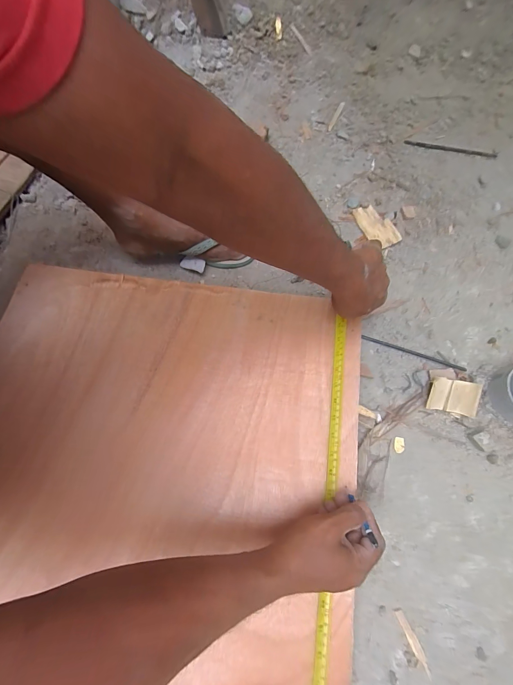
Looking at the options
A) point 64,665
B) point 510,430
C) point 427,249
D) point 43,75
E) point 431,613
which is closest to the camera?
point 43,75

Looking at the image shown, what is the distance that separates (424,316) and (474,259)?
158 millimetres

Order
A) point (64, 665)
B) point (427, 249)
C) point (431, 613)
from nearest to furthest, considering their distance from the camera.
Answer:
1. point (64, 665)
2. point (431, 613)
3. point (427, 249)

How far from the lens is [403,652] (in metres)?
0.39

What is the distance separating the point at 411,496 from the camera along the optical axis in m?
0.44

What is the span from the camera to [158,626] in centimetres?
23.0

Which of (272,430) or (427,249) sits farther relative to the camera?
(427,249)

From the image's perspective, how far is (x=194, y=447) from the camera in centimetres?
43.5

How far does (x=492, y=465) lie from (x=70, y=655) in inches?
21.65

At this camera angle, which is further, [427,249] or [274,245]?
[427,249]

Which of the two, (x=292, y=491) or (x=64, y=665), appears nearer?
(x=64, y=665)

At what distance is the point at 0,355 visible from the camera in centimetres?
49.0

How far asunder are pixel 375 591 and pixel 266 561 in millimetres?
226

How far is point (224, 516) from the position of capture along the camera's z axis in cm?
40.5

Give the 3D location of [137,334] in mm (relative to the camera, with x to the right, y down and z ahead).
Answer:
(-200, -14, 494)

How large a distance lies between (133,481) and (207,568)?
193 mm

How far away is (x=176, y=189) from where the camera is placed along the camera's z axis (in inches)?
8.37

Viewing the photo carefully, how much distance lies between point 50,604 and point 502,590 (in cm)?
54.4

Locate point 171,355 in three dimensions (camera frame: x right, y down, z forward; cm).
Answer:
(-14.0, 2.1, 48.5)

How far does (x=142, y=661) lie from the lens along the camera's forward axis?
0.703ft

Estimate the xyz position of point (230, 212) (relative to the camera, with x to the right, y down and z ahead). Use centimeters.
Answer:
(-2.1, -10.5, 23.7)

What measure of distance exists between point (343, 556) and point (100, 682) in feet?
0.75

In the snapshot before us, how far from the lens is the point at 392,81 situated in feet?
2.33
